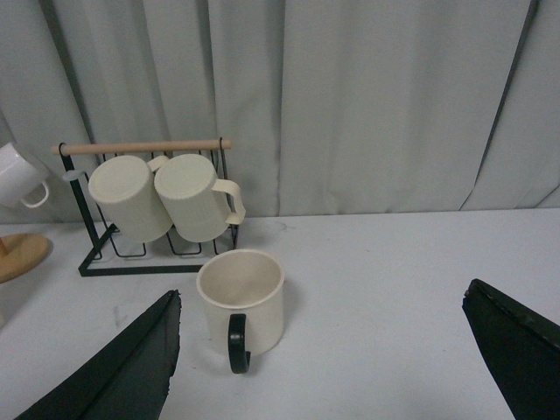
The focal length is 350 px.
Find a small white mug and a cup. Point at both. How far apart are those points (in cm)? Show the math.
Small white mug: pixel (121, 183), depth ≈ 41.4 cm
Cup: pixel (240, 282), depth ≈ 43.3 cm
Gap in the image plane ≈ 18.5 cm
Depth gap = 43.3 - 41.4 = 1.9 cm
Total distance = √(gap in the image plane² + depth gap²) = √(18.5² + 1.9²) = 18.6 cm
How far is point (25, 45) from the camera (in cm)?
44.9
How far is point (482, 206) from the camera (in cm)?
63.1
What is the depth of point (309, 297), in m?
0.463
